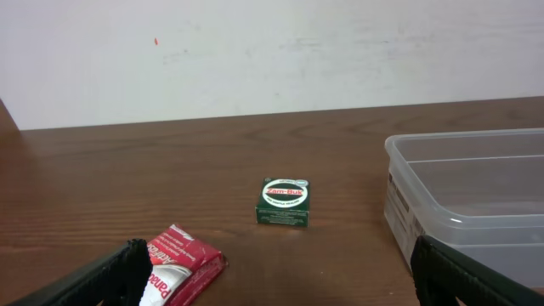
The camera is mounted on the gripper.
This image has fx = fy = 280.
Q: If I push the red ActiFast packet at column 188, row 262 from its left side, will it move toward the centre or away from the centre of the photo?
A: toward the centre
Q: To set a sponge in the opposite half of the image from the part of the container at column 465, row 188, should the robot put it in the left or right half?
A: left
